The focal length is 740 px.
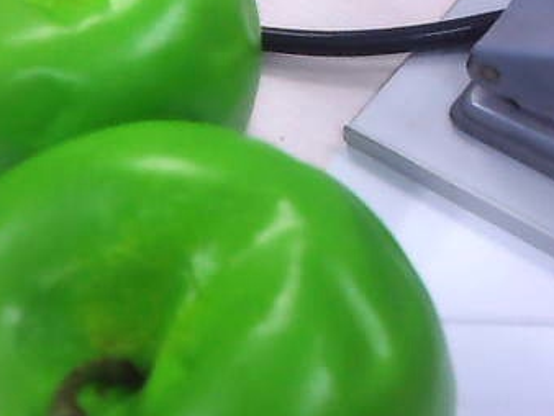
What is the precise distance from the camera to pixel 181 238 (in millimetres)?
87

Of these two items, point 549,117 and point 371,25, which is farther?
point 371,25

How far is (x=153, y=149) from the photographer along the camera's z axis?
92 mm

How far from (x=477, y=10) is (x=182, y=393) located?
0.157 meters

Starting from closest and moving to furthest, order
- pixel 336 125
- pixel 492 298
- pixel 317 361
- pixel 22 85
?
pixel 317 361 → pixel 22 85 → pixel 492 298 → pixel 336 125

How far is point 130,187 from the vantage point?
0.088 metres

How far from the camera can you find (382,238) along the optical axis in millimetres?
94

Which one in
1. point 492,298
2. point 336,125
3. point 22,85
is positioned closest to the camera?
point 22,85

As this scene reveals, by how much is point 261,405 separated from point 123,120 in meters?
0.067

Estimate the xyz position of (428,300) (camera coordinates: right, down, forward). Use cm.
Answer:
(1.8, 1.1, 9.4)

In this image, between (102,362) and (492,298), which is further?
(492,298)

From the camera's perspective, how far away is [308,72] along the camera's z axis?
0.660 ft

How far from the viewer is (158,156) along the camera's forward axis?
9.2 centimetres

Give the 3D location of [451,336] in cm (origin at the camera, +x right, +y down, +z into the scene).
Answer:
(3.6, 2.7, 16.2)

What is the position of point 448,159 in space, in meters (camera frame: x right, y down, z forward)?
(0.040, -0.012, 0.179)

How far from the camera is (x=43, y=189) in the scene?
8.9 centimetres

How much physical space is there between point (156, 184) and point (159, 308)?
0.048ft

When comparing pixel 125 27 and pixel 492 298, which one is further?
pixel 492 298

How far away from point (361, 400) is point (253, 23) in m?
0.089

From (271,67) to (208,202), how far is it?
0.121 metres

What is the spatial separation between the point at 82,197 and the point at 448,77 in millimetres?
126

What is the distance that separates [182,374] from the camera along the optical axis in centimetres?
7.9

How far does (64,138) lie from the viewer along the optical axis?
126 millimetres
